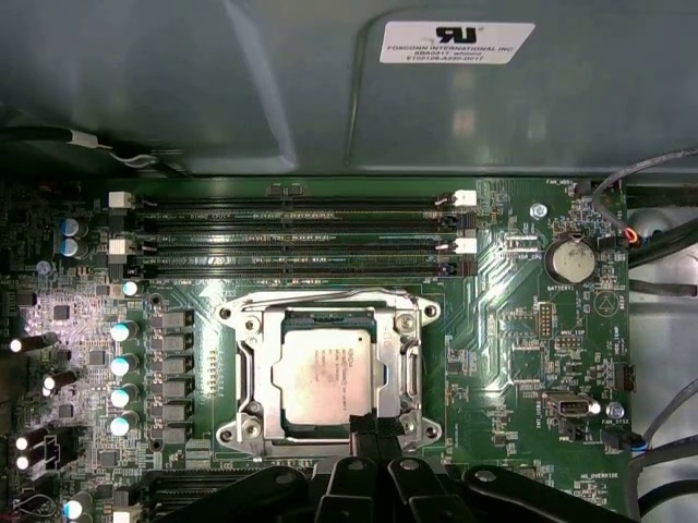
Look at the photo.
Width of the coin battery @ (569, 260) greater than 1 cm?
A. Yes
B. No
A.
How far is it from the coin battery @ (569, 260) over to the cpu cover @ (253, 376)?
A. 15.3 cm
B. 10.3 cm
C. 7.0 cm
A.
